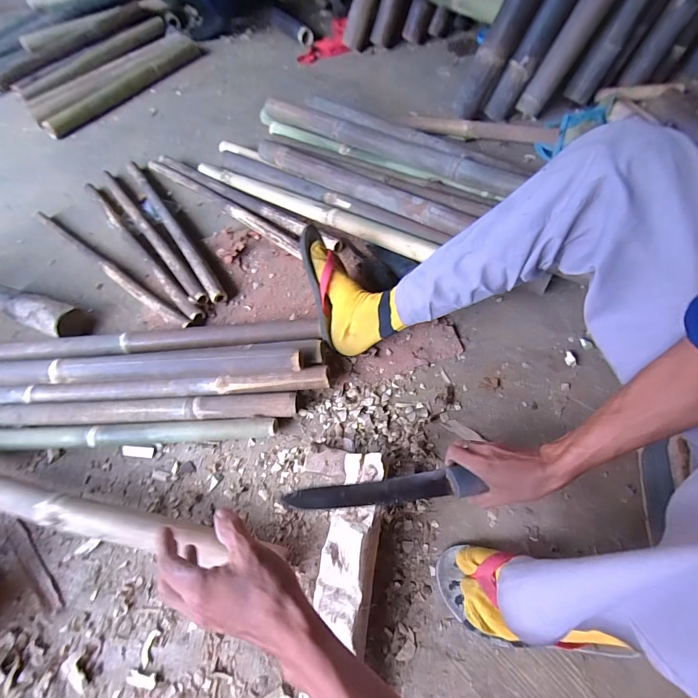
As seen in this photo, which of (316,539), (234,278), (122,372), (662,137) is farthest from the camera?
(234,278)

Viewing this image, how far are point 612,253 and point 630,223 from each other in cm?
3.0

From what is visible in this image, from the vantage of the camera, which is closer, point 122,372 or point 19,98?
point 122,372

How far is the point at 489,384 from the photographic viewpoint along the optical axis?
0.60 meters

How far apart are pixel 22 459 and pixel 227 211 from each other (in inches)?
24.87

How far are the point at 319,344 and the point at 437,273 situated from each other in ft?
0.75

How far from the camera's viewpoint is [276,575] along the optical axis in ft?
0.88

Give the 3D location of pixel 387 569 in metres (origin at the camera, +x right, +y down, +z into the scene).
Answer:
(0.052, 0.299, 0.483)

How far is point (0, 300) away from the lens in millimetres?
694

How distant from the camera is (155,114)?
3.880 feet

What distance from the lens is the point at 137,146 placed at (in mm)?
1057

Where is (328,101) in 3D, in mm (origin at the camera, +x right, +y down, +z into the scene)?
(-53, -646, 931)

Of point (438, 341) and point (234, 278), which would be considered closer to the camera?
point (438, 341)

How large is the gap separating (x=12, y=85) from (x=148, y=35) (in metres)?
0.53

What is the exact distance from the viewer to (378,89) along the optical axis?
1084 millimetres

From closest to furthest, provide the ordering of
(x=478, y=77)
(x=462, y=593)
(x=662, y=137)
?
(x=662, y=137) → (x=462, y=593) → (x=478, y=77)

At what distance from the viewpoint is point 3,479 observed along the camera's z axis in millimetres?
510

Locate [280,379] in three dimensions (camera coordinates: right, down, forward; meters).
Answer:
(-0.112, 0.049, 0.582)

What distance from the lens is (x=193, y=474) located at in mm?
567

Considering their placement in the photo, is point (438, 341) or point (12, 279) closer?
point (438, 341)

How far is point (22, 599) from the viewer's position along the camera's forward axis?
488 millimetres

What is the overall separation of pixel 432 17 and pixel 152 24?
1.12m

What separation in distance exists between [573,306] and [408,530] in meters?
0.48
